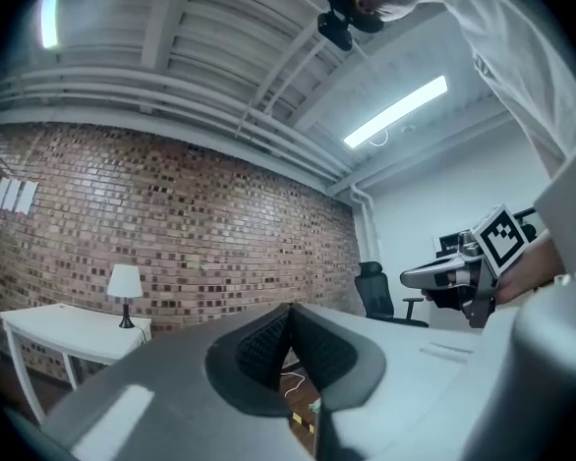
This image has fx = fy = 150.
Compare the depth of the surface at (x=193, y=145) and the surface at (x=409, y=223); which is closer to the camera? the surface at (x=193, y=145)
between the surface at (x=187, y=166) and the surface at (x=318, y=219) which is further from camera the surface at (x=318, y=219)
I'd like the distance from the camera to the surface at (x=290, y=167). (in meters) No need to be exact. 2.1 metres
